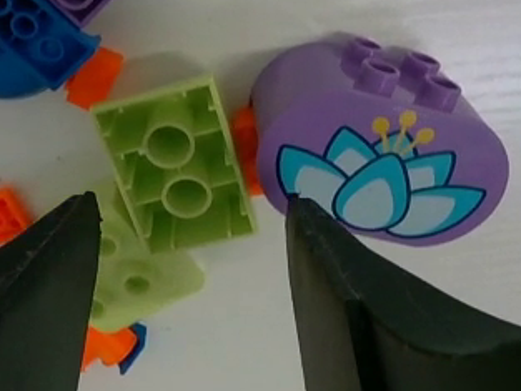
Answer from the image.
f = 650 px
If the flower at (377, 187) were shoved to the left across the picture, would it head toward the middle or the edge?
the middle
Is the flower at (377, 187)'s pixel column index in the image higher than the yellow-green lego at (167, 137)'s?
yes
